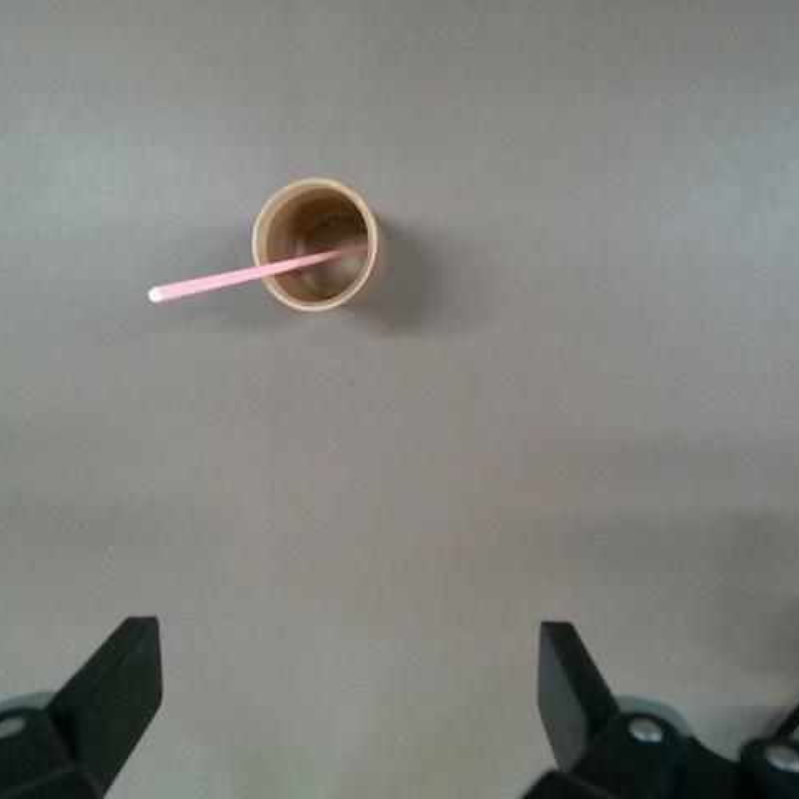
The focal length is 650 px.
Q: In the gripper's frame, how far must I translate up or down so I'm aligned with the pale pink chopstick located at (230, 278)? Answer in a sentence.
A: The up/down move of the end effector in its own frame that lines it up with the pale pink chopstick located at (230, 278) is 4.2 inches up.
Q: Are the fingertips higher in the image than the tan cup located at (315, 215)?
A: Nope.
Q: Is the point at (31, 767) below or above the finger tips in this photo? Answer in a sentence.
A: In the photo, the point at (31, 767) is below the finger tips.
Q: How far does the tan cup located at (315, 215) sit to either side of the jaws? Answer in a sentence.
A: The off-center distance of the tan cup located at (315, 215) from the gripper centerline is 1.9 inches to the left.
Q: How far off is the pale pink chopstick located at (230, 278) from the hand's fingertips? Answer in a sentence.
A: Measured from the fingertips, the pale pink chopstick located at (230, 278) is 10.6 inches away.
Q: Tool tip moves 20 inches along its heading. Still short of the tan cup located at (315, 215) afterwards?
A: nope
